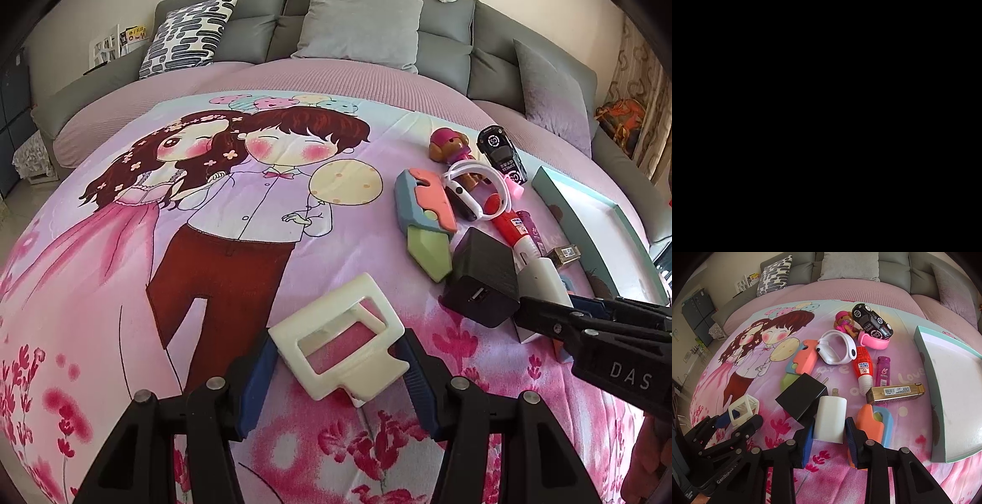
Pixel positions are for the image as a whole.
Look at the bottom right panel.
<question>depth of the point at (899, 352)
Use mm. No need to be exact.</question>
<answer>I'd say 171 mm.</answer>
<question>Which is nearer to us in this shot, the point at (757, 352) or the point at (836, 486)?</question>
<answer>The point at (836, 486), by the look of it.</answer>
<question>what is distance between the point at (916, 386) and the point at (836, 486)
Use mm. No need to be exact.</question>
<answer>approx 148 mm</answer>
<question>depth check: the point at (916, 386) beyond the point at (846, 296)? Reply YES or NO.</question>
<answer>NO</answer>
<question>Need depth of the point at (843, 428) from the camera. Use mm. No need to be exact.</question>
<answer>The camera is 103 mm from the point at (843, 428).</answer>
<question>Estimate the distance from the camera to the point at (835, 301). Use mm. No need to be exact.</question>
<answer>Looks like 296 mm.</answer>
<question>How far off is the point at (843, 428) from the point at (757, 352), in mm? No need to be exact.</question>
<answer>My estimate is 247 mm.</answer>
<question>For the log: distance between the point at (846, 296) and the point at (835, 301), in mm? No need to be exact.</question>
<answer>~92 mm</answer>
